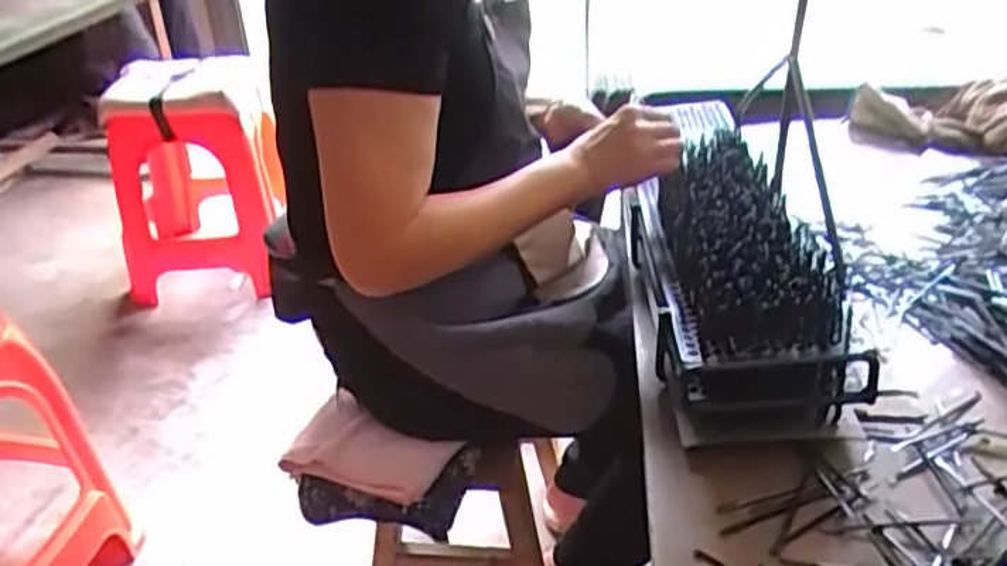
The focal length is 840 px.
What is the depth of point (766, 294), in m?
0.72
